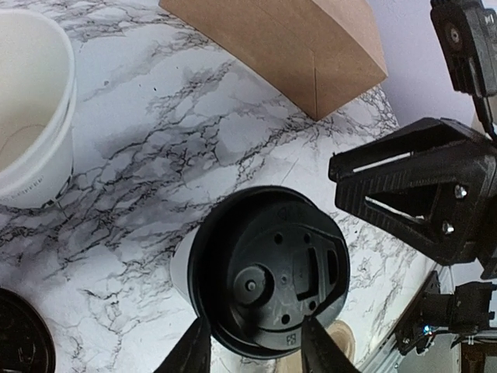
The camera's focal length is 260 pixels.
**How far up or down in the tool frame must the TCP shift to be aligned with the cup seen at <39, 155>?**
up 2.7 in

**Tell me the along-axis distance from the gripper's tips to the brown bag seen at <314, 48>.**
9.0 in

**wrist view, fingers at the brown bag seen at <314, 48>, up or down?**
up

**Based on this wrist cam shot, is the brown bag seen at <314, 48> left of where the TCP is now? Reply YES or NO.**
NO

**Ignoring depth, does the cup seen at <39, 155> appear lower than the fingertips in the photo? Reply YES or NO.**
NO

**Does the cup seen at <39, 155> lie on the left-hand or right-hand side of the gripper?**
left

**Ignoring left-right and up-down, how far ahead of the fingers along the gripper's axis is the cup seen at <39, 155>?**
0.5 in

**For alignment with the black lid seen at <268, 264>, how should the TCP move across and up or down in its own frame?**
right 0.2 in, up 0.5 in

